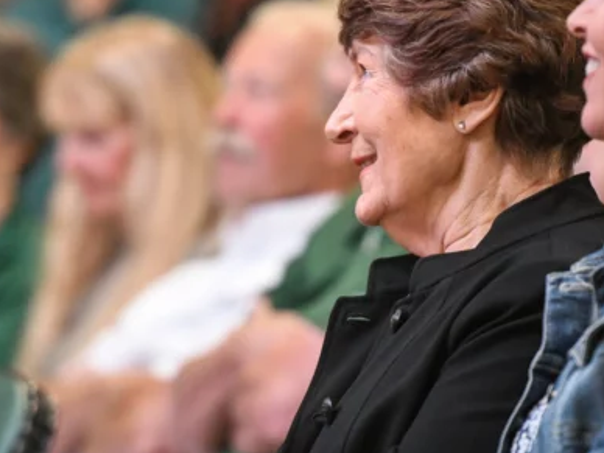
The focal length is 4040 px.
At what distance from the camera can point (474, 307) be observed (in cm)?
378

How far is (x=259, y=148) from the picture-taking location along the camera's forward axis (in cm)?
759

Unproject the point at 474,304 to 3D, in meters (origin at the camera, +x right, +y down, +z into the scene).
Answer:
(0.16, 0.07, 3.79)

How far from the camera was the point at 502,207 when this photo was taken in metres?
4.05

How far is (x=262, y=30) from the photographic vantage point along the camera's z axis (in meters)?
7.86

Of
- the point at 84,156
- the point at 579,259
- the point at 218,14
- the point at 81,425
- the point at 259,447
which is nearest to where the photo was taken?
the point at 579,259

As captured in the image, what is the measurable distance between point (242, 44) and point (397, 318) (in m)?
3.95

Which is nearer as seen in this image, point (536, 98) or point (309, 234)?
point (536, 98)

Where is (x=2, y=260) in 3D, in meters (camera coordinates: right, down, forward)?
(-0.64, 0.07, 8.62)

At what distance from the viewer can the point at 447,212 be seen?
13.5 feet

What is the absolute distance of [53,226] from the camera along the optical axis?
8.62 meters

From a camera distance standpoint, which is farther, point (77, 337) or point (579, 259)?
point (77, 337)

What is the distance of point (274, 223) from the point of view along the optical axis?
7.50 meters

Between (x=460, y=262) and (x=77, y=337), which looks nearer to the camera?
(x=460, y=262)

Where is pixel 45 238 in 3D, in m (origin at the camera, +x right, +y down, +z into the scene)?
(-0.55, 0.03, 8.63)

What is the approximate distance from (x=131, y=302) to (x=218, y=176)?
0.37 meters

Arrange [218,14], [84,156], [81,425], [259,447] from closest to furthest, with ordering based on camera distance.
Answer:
[259,447], [81,425], [84,156], [218,14]

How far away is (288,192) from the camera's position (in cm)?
759

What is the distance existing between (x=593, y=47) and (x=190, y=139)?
449cm

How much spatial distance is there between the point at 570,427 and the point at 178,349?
3.86 m

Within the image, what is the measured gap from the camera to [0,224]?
8.84 m

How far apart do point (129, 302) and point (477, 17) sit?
4.23m

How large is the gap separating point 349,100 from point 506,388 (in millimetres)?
516
